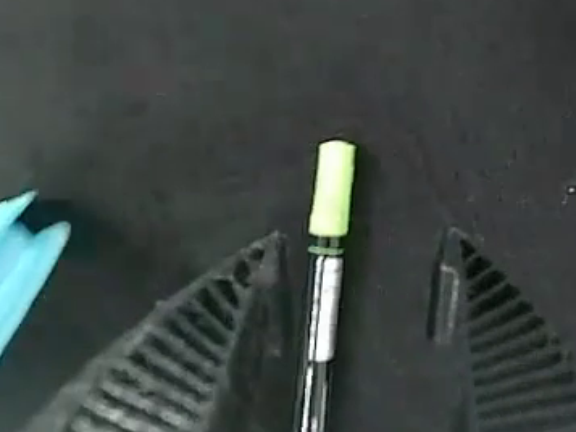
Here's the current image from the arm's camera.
The depth at pixel [402, 99] is 202mm.
As the crow flies, pixel [425, 431] to pixel [262, 194] is 83mm.
Of pixel [563, 155] and pixel [262, 194], the more distant from the viewpoint is pixel [262, 194].
The distance between the lens and pixel [518, 162] is 193mm.
From where the picture was taken, pixel [425, 431] is about 211mm away.
In camera coordinates, pixel [410, 124] has a depth of 202mm.
